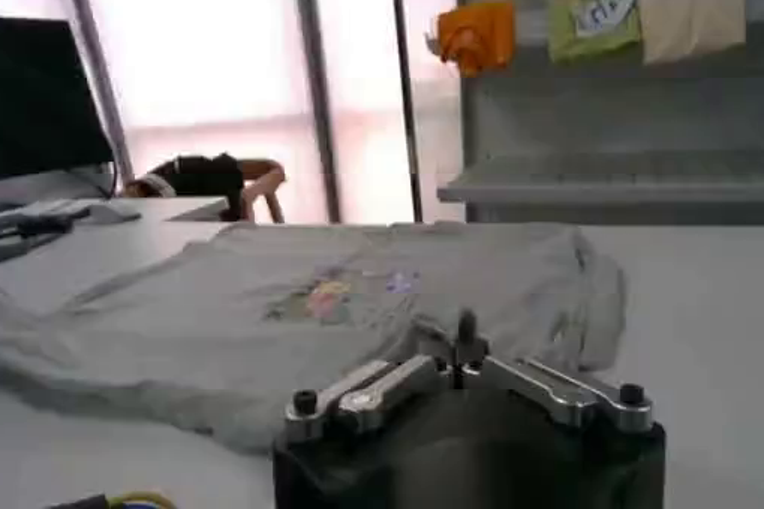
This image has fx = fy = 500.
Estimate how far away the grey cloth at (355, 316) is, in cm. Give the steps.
Physical span ≈ 52.5 cm
Edges: (25, 383), (613, 264)
Apparent span = √((613 - 25)² + (383 - 264)²) = 600 px
Distance from the camera = focal length · physical span / apparent span = 500 · 52.5 / 600 = 43.8 cm
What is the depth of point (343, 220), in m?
2.131
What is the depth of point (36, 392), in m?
0.375
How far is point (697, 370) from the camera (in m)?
0.328
